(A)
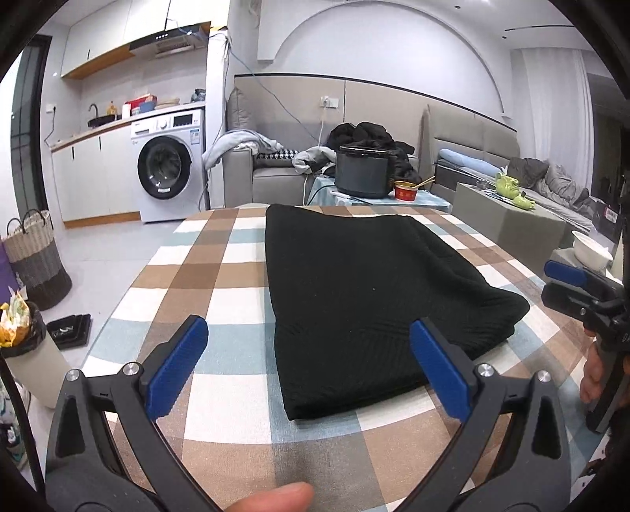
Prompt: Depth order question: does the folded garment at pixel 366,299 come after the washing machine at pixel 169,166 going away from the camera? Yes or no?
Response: No

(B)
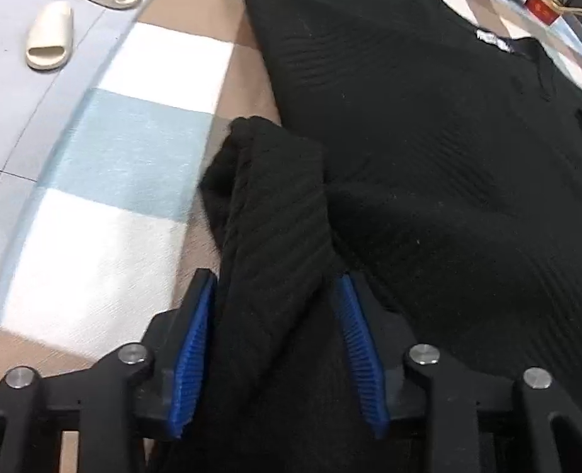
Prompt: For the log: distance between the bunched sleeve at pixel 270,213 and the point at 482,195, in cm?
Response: 15.3

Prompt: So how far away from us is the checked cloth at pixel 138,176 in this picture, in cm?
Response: 17.8

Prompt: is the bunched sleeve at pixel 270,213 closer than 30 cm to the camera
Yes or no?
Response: Yes

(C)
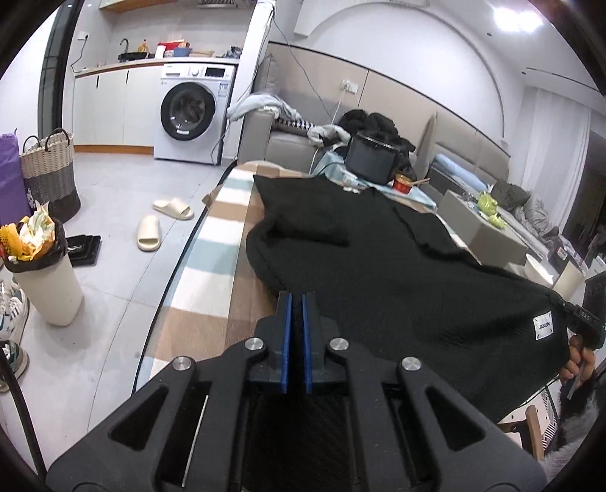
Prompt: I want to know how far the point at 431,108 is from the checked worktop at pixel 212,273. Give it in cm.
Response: 334.3

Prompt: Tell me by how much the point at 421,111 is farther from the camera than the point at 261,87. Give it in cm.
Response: 63.4

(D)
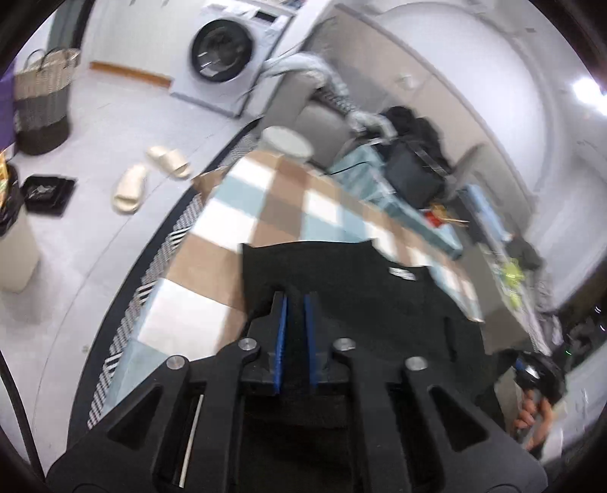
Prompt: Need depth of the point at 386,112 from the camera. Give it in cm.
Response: 183.8

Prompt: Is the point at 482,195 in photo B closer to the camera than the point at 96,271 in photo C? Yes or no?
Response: Yes

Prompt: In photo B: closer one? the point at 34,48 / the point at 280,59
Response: point at 280,59

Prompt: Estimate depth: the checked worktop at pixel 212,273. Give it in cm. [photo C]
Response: 29.2

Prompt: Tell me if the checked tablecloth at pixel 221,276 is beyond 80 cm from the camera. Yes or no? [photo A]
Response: No

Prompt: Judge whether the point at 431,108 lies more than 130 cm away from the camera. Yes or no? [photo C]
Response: Yes

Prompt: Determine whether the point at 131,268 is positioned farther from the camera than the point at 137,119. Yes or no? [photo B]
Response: No

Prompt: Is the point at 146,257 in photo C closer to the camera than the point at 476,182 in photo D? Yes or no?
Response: Yes

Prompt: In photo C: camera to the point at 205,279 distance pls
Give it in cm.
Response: 27.9

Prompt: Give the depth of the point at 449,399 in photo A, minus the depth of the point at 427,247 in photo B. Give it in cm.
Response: -9.3

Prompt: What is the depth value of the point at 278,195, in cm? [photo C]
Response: 47.9

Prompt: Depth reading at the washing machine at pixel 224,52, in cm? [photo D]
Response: 135.3

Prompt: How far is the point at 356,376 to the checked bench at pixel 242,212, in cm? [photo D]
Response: 28.7

